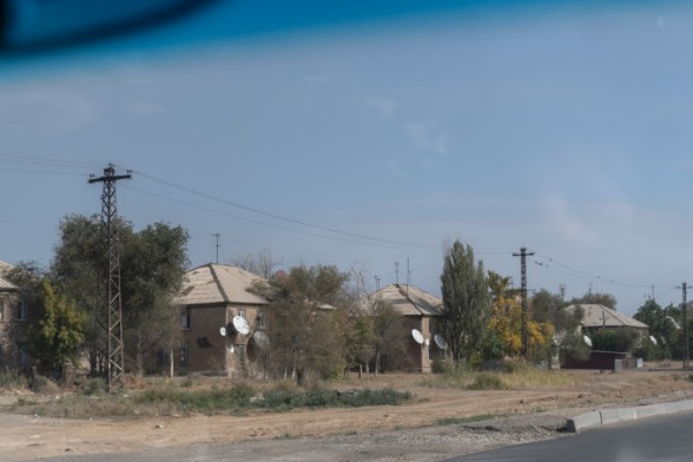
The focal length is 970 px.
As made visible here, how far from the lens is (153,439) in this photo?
2218 cm

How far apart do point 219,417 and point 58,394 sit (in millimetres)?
14470

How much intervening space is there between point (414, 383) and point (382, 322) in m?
19.2

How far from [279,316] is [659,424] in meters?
25.7

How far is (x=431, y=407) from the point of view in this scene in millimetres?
34076

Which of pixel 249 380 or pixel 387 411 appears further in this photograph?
pixel 249 380

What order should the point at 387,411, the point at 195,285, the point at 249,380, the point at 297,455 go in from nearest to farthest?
the point at 297,455, the point at 387,411, the point at 249,380, the point at 195,285

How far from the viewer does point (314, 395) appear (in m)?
35.5

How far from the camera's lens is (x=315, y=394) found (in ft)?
118

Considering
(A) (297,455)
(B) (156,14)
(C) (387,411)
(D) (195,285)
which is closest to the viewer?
(B) (156,14)

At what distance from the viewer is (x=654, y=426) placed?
75.2 ft

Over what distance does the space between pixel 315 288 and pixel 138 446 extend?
95.3ft

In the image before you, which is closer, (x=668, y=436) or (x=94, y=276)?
(x=668, y=436)

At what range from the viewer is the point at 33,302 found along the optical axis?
54.4m

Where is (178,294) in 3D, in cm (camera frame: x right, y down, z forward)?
(-1016, 382, 5861)

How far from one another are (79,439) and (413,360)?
56081mm

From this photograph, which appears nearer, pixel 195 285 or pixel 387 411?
pixel 387 411

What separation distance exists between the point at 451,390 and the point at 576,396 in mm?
7808

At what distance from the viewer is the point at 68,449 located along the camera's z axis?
64.7 feet

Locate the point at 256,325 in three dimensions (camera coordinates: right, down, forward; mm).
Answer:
(-5870, 6178, 63017)

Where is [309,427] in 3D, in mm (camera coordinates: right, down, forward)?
(-976, 5159, 25433)

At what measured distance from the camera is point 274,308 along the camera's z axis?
4803cm

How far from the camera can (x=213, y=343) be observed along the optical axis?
6132cm
